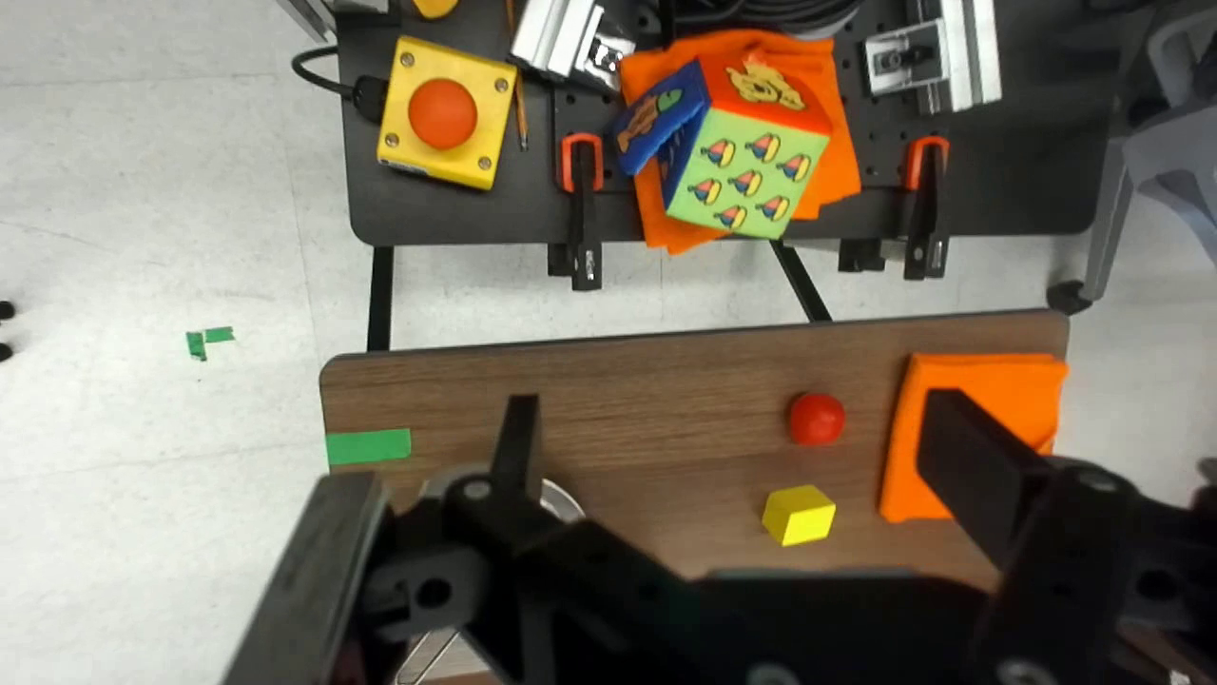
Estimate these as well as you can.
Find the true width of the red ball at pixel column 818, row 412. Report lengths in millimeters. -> 43 mm
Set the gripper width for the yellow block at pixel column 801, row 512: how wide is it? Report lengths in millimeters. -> 63 mm
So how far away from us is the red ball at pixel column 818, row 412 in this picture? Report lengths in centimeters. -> 56.6 cm
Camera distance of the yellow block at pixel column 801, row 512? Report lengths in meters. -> 0.569 m
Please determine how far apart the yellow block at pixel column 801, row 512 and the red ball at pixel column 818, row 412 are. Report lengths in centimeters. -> 8.3 cm
